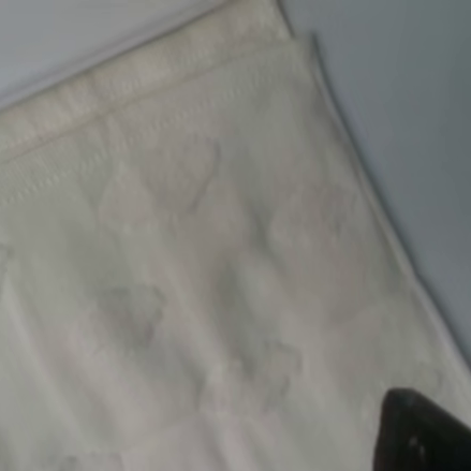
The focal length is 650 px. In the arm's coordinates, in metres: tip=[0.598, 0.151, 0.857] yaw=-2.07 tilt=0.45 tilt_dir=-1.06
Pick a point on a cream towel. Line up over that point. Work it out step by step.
Cream towel: at (156, 279)
Spot straight below the gripper: (79, 335)
Error right in the picture ≈ 0.028 m
Error up in the picture ≈ 0.020 m
Picture right, in the arm's axes = (cos(yaw), sin(yaw)) = (cos(-2.07), sin(-2.07)) = (-0.479, -0.878)
Picture up, in the arm's axes = (-sin(yaw), cos(yaw)) = (0.878, -0.479)
Move = error right × picture right + error up × picture up = 0.028 × (-0.479, -0.878) + 0.020 × (0.878, -0.479) = (0.004, -0.034) m
New position = tip + move = (0.598, 0.151) + (0.004, -0.034) = (0.602, 0.117) m
Length of the move = √(0.004² + (-0.034)²) = 0.034 m
Lined up before the move (within 0.02 m)? 0.034 ≥ 0.02, so no
